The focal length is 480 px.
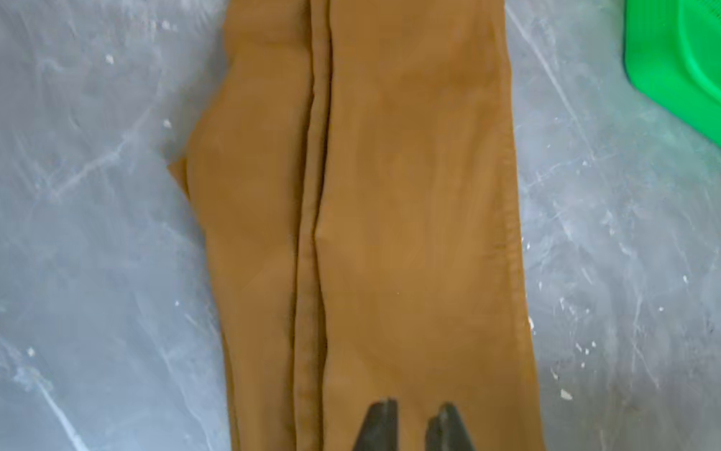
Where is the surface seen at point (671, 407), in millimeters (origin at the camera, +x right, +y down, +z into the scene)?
(347, 187, 535)

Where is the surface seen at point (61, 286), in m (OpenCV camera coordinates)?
(-0.167, 0.030, 0.296)

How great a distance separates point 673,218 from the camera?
0.583 m

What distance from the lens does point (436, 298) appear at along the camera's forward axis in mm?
385

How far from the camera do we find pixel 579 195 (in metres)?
0.506

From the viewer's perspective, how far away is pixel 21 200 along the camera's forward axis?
29.0 centimetres

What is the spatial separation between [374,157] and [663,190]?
1.438 feet

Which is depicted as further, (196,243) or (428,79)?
(428,79)

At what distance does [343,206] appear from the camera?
33.9 cm

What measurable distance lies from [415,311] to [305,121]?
0.158 metres

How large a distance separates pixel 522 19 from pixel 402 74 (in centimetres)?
21.1

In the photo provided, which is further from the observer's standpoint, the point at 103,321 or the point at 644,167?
the point at 644,167

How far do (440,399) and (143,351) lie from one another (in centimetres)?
21.2

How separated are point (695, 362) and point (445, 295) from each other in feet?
1.293

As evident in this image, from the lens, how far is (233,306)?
1.022 feet

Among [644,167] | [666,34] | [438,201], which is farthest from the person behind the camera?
[644,167]

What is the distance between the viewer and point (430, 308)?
0.383 m

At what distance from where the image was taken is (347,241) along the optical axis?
34.3cm

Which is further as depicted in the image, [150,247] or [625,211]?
[625,211]

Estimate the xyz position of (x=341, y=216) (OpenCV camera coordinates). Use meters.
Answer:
(-0.012, -0.008, 0.339)

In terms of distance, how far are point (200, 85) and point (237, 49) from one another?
0.038 metres

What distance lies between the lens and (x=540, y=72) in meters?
0.500

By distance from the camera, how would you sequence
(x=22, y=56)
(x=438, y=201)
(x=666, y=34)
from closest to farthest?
(x=22, y=56) < (x=438, y=201) < (x=666, y=34)
